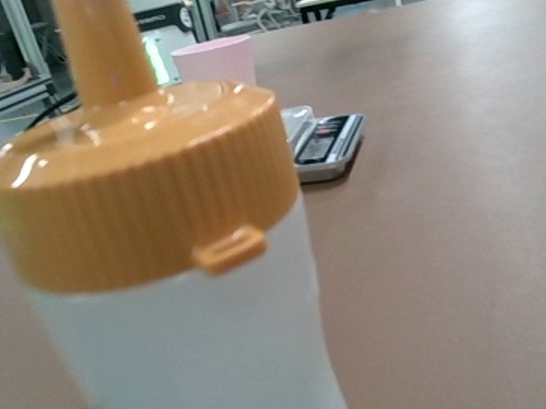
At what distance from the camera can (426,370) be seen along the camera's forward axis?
0.254m

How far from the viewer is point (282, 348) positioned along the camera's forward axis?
0.098 m

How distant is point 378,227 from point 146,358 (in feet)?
1.048

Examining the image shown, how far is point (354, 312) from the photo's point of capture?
310 mm

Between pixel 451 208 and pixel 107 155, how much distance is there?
0.348 metres

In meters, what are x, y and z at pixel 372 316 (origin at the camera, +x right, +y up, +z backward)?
(0.052, -0.059, -0.302)

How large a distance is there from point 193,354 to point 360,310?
23.1cm

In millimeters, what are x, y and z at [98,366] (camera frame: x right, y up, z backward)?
(-27, -26, -94)

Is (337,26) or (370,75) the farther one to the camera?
(337,26)

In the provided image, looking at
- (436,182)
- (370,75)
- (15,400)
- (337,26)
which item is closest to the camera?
(15,400)

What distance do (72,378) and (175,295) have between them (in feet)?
0.865

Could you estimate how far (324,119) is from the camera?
612 millimetres

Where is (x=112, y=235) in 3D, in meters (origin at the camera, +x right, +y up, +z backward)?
(-0.021, -0.004, -0.080)

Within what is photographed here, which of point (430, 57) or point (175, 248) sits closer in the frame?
point (175, 248)

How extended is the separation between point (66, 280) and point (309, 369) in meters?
0.046

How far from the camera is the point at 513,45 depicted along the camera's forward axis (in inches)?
32.50

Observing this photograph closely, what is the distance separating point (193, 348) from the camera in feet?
0.292

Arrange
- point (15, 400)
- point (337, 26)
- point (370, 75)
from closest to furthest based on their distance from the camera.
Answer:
point (15, 400) → point (370, 75) → point (337, 26)

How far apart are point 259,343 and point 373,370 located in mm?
184

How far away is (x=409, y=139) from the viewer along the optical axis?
553 mm

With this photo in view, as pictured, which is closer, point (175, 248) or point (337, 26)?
point (175, 248)

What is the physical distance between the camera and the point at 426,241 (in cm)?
36.2

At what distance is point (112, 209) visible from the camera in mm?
79
